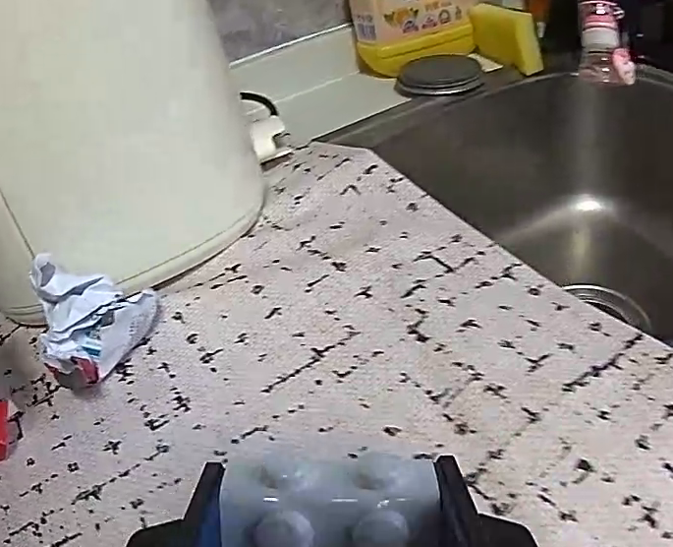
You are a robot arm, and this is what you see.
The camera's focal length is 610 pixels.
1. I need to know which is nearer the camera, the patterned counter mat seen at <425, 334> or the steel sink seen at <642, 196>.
The patterned counter mat
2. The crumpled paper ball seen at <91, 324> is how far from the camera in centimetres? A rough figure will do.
30 centimetres
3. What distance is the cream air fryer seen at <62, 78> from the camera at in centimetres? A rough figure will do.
27 centimetres
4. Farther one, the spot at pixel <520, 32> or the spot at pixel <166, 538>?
The spot at pixel <520, 32>
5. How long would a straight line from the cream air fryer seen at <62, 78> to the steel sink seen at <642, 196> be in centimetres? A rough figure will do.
52 centimetres
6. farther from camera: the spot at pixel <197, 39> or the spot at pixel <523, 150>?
The spot at pixel <523, 150>
